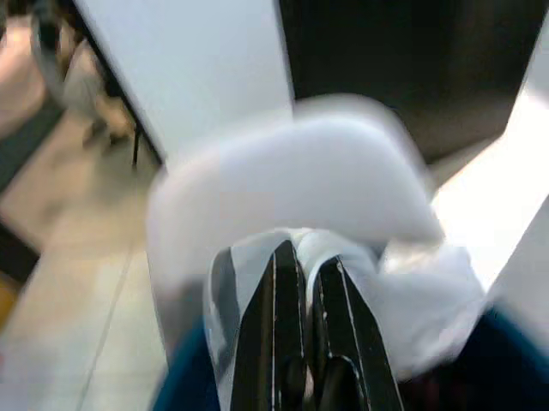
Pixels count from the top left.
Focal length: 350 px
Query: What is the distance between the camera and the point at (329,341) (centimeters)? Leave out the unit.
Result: 7
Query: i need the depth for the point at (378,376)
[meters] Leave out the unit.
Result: 0.07
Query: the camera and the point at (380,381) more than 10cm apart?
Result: no
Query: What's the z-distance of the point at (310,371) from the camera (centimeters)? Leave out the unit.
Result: 7
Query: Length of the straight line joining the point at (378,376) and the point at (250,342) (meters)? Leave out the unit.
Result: 0.03
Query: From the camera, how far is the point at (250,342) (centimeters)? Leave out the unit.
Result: 7
